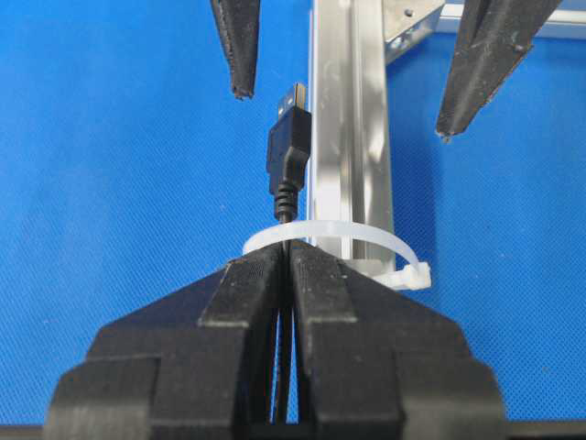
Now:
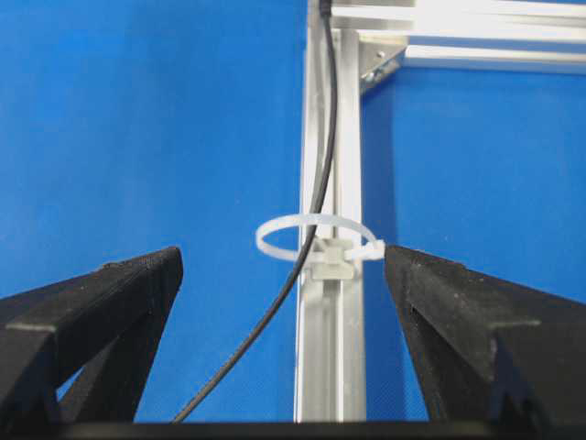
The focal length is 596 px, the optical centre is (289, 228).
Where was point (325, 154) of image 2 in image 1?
[340, 141]
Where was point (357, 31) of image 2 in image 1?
out of view
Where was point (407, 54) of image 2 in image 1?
[443, 15]
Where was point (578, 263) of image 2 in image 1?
out of view
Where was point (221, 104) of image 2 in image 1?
[202, 79]
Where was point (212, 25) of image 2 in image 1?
out of view
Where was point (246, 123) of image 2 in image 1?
[235, 103]
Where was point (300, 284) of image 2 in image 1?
hidden
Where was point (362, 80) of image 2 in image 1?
[386, 46]
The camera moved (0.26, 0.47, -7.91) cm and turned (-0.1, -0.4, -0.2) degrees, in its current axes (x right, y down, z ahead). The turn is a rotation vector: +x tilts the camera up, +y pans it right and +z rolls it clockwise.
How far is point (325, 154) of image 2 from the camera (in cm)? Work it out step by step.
Match in image 1: (340, 141)
Lens distortion: small
With the camera's turn undone = (340, 141) rotated by (0.1, 0.4, 0.2) degrees = (345, 140)
Parallax in x = 345 - 325 = 20 px
Pixels from centre = 345 - 289 = 56 px
Depth = (focal length * move right - pixels from centre * move ahead) / parallax = (596 * 0.26 - 56 * (-7.91)) / 20 = (154.96 - (-442.96)) / 20 = 597.92 / 20 = 29.9 cm
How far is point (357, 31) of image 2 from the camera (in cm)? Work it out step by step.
Match in image 1: out of view, so can't triangulate
Depth: about 33.9 cm
